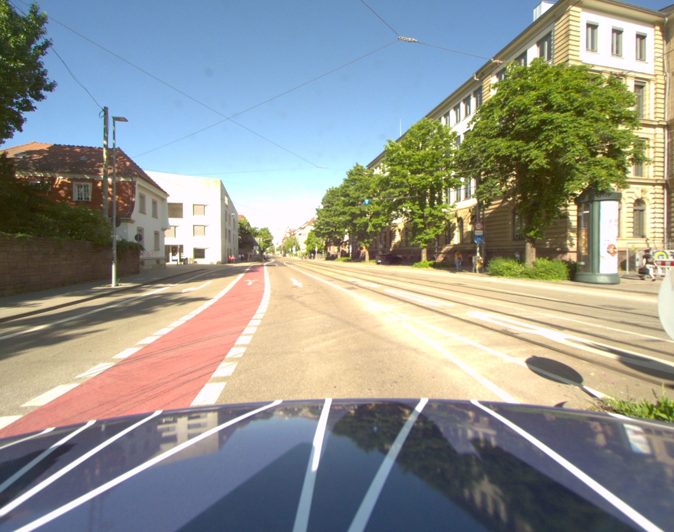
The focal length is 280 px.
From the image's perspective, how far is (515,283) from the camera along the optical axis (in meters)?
15.8

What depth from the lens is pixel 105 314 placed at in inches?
339

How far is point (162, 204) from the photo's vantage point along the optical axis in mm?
29473

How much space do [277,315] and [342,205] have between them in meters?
37.2

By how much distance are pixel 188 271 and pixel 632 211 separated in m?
37.0

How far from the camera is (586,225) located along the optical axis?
14.2 meters

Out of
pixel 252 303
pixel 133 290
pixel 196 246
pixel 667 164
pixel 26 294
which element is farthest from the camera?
pixel 196 246

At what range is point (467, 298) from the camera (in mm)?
10118

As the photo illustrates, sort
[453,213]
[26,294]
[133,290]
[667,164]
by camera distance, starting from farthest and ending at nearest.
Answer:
[453,213] > [667,164] > [133,290] > [26,294]

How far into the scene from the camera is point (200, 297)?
38.5 ft

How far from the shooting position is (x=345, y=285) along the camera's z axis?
14.7 metres

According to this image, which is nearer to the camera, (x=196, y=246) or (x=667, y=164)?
(x=667, y=164)

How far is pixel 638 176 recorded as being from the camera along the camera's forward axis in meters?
23.0

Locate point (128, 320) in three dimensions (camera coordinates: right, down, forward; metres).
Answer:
(-5.81, 1.51, 7.75)

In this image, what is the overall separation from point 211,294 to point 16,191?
1166 cm

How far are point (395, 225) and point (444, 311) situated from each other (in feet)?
113

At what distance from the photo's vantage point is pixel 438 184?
996 inches

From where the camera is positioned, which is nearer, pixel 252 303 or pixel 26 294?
pixel 252 303

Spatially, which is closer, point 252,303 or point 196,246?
point 252,303

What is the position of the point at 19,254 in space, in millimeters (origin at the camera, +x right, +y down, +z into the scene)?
(-12872, -481, 11074)

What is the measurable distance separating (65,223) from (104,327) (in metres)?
13.0

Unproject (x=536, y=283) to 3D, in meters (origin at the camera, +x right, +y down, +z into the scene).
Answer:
(10.73, 0.95, 15.67)

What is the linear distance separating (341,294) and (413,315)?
167 inches
